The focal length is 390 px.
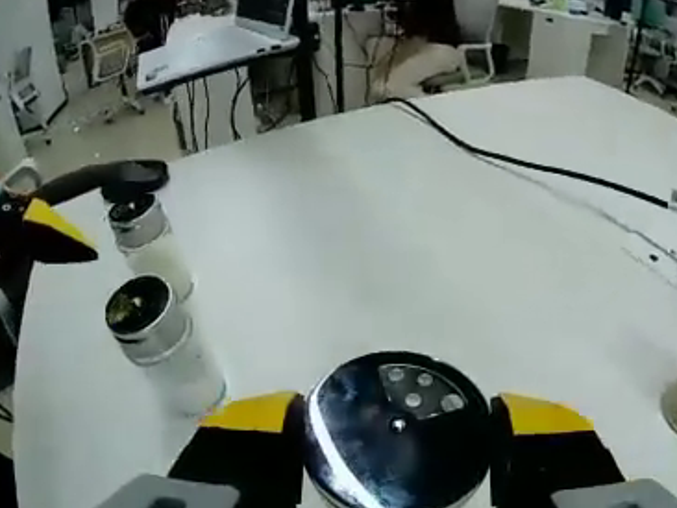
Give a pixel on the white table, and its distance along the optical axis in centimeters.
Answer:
[420, 242], 34.5 centimeters

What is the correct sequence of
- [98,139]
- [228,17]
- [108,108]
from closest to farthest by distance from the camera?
1. [228,17]
2. [98,139]
3. [108,108]

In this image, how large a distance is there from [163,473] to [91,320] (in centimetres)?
16.6

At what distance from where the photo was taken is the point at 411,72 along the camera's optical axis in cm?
181.4

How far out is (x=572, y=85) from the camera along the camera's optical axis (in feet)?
2.367

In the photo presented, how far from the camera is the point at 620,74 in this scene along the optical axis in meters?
2.734

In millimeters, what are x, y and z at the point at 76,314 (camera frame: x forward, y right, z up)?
(303, -247, -61)

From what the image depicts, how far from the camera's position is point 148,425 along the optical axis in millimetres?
225

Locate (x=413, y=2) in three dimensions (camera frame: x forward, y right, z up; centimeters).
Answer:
(167.1, 34.6, 128.8)

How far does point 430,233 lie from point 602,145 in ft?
1.223

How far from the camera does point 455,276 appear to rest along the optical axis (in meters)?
0.310

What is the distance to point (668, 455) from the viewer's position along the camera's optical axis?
0.158m

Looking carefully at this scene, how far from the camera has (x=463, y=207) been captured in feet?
1.254

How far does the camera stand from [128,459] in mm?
204

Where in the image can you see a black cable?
(552, 169)

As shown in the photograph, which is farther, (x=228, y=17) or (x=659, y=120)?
(x=228, y=17)

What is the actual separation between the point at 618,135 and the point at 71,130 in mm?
4154

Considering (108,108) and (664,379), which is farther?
(108,108)

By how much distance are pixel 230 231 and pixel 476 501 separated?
31.7 centimetres
